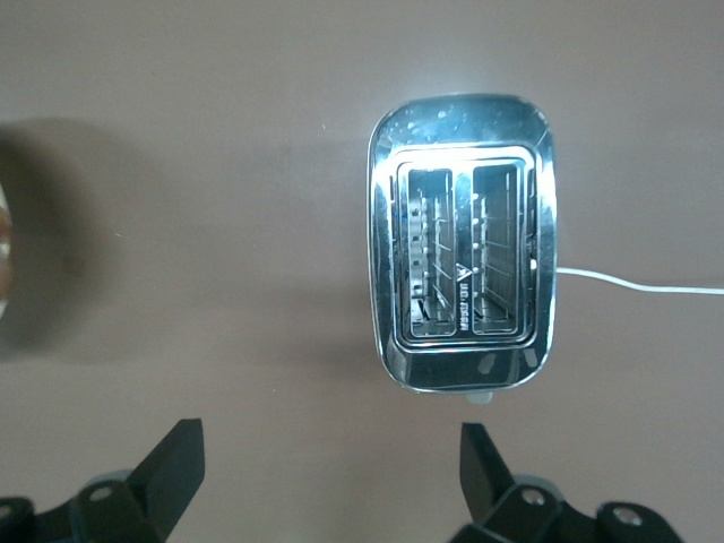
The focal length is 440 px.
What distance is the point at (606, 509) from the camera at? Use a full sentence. The distance between the lens and the point at (606, 509) is 98 millimeters.
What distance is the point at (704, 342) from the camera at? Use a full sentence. The distance between the lens and the point at (704, 342) is 548 millimeters.
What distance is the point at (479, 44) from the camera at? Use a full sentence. The distance between the lens and the point at (479, 44) is 510 millimeters.
